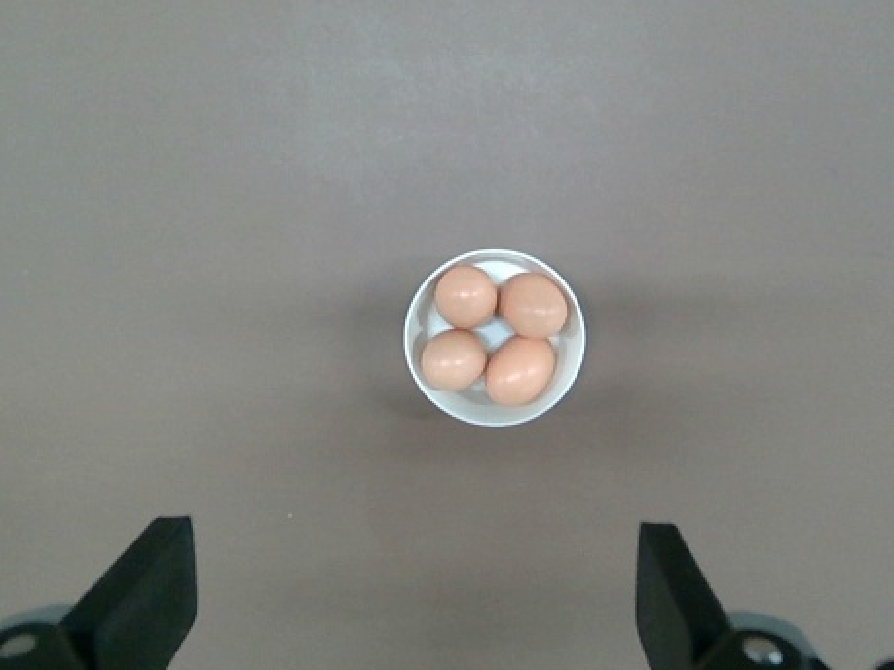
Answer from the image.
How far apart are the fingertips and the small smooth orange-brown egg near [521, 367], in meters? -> Roughly 0.335 m
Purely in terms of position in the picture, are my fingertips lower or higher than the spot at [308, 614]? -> Higher
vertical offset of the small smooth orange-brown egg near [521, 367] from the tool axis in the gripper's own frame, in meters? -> Down 0.046 m
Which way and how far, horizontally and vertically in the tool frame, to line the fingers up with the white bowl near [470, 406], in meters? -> Right 0.013 m and down 0.075 m
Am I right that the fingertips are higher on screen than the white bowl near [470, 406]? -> No
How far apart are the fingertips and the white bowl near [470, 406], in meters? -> Roughly 0.345 m
